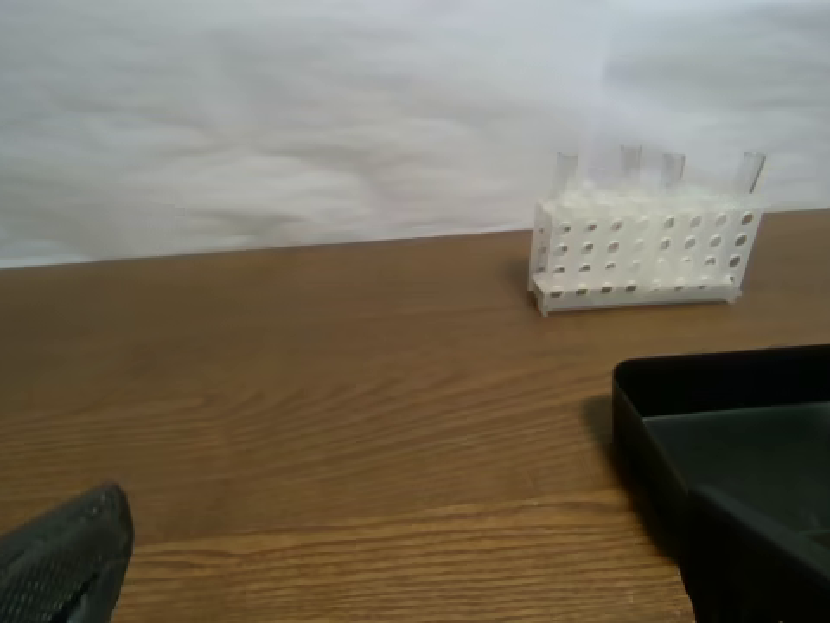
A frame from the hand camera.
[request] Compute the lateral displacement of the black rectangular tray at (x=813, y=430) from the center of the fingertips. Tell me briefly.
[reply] I'd say 0.248 meters right.
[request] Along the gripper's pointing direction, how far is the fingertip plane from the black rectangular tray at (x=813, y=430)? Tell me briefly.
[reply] It's 0.227 meters.
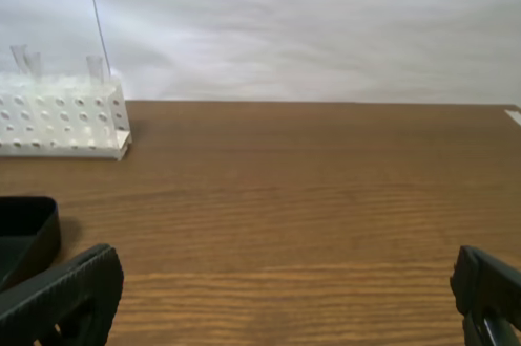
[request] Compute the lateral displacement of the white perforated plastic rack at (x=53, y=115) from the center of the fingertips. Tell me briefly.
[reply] I'd say 0.288 meters left.
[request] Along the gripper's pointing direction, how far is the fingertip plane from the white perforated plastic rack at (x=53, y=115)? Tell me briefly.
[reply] It's 0.310 meters.
